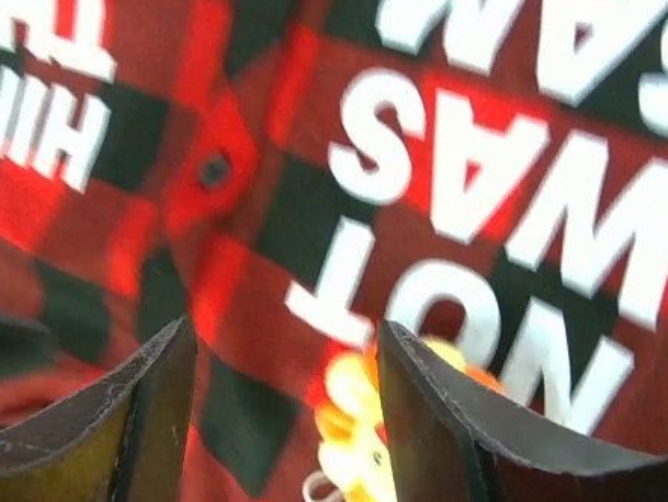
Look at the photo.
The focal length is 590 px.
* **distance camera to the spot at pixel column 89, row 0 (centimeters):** 21
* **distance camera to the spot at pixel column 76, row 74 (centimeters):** 22
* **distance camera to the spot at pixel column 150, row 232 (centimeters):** 20
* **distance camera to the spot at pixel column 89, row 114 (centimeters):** 22
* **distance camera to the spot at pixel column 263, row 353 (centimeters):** 20
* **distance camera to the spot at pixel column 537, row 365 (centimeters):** 17
